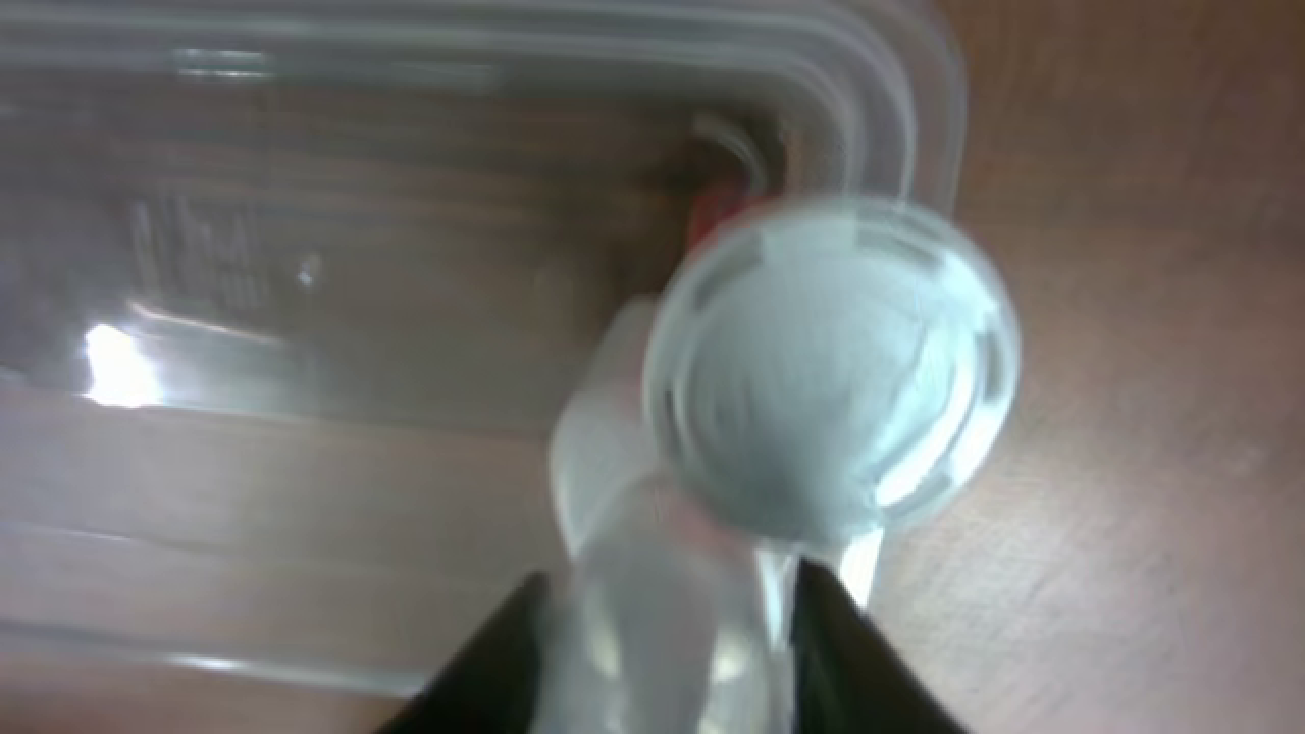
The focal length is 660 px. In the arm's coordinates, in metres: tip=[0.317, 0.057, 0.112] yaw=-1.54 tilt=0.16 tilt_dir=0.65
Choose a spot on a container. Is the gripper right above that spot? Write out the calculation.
Container: at (347, 196)
Where the gripper would land: (684, 360)
Offset right in the picture ≈ -0.107 m
Offset up in the picture ≈ 0.050 m
Picture right, in the arm's axes = (cos(yaw), sin(yaw)) = (cos(-1.54), sin(-1.54)) = (0.031, -1.000)
Picture up, in the arm's axes = (-sin(yaw), cos(yaw)) = (1.000, 0.031)
Move = offset right × picture right + offset up × picture up = -0.107 × (0.031, -1.000) + 0.050 × (1.000, 0.031) = (0.047, 0.109) m
New position = tip + move = (0.317, 0.057) + (0.047, 0.109) = (0.364, 0.166) m
Distance to move = √(0.047² + 0.109²) = 0.119 m
Lined up (within 0.02 m)? 0.119 ≥ 0.02, so no
